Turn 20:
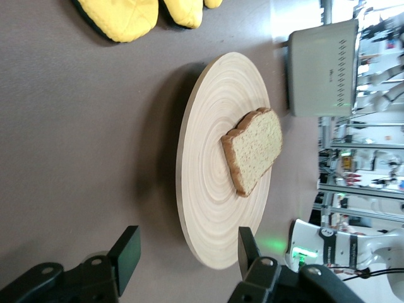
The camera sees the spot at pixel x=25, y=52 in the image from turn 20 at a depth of 0.159 m.
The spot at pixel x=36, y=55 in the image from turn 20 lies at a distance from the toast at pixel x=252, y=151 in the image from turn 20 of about 0.317 m.
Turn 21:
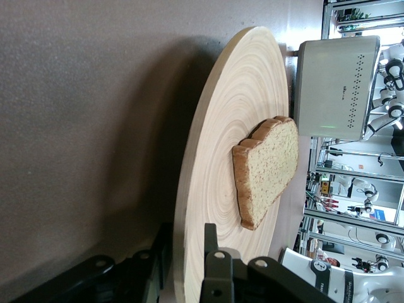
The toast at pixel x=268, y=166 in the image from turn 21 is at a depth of 0.310 m.
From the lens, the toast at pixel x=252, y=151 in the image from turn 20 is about 0.407 m away.
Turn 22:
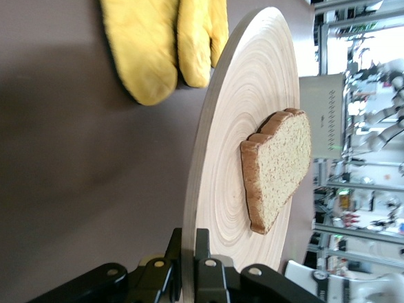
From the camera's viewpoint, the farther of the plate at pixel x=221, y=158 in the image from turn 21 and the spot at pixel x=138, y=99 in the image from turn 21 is the plate at pixel x=221, y=158 in the image from turn 21.
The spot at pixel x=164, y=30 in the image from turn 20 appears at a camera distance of 0.268 m.
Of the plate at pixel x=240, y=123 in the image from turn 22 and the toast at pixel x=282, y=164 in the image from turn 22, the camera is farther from the toast.
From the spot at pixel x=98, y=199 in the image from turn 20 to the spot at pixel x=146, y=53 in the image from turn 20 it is 0.150 m.
